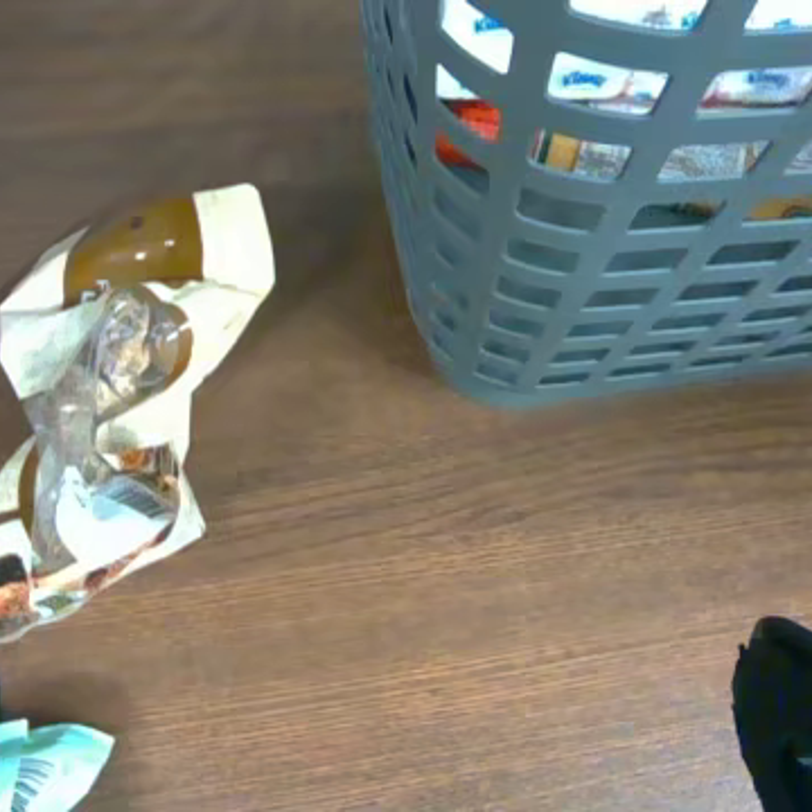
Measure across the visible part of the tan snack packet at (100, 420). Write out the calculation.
Physical span ≈ 19.5 cm
Opposite edges: (37, 623), (169, 201)
Apparent span = √((169 − 37)² + (623 − 201)²) = 442 px
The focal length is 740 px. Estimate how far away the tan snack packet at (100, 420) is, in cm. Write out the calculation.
Depth = focal length × physical span / apparent span = 740 × 19.5 / 442 = 32.6 cm
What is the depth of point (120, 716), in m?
0.291
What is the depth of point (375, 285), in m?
0.391
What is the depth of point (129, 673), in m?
0.299
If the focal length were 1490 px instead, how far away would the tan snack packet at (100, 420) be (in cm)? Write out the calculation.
Depth = focal length × physical span / apparent span = 1490 × 19.5 / 442 = 65.7 cm
